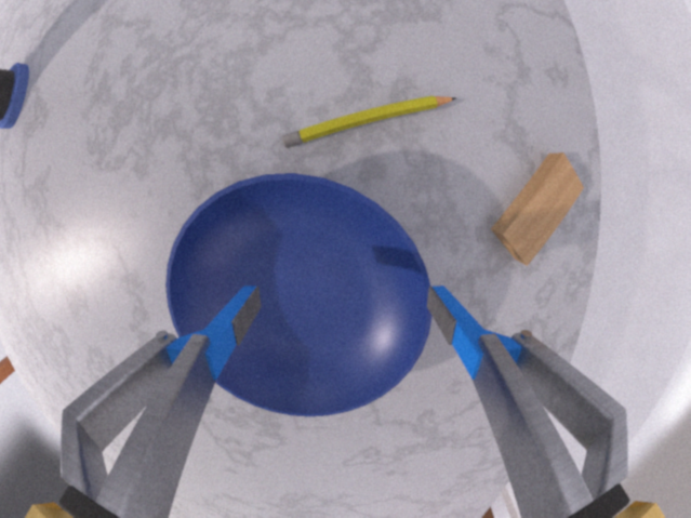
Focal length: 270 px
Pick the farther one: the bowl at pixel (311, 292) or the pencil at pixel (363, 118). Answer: The bowl
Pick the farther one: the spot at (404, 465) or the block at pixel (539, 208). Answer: The spot at (404, 465)
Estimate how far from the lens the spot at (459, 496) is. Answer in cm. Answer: 29.3 centimetres
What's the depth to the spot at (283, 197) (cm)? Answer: 13.7 centimetres
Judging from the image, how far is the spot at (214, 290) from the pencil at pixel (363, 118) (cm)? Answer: 14.2 centimetres
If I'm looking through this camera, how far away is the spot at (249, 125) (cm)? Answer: 14.4 centimetres
